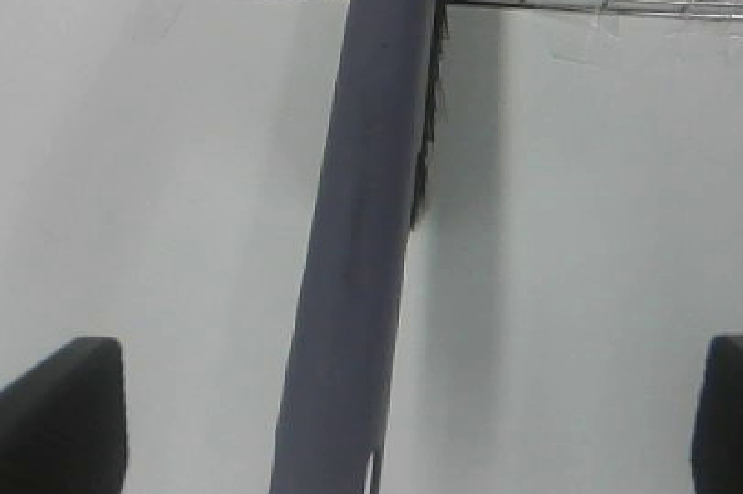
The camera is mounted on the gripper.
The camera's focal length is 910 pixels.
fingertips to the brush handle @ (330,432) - 5 in
